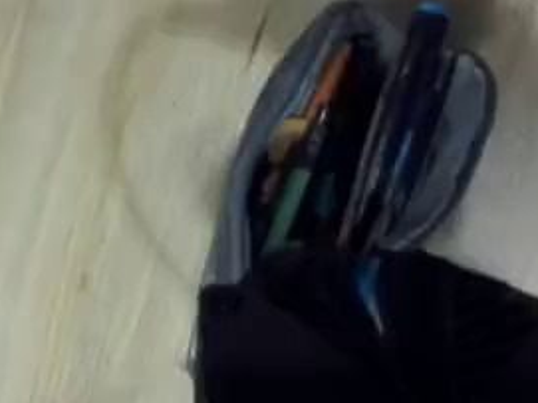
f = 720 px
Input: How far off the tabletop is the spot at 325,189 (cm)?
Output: 4.0cm.
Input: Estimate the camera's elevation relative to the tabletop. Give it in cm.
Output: 41.5cm.
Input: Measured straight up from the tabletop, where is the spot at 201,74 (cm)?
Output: 0.0cm.
